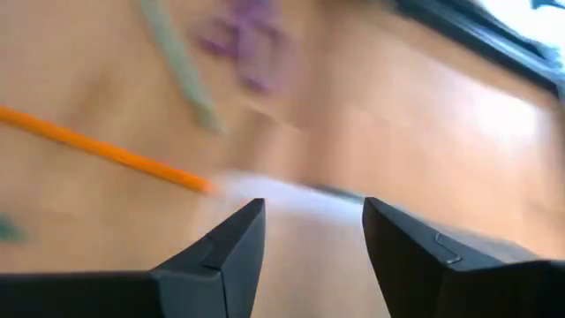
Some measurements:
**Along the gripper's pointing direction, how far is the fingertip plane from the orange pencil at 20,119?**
About 6.6 centimetres, forward only.

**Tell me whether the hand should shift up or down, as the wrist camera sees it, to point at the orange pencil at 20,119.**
The gripper should go up.

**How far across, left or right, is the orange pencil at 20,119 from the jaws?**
Roughly 16.5 centimetres left.

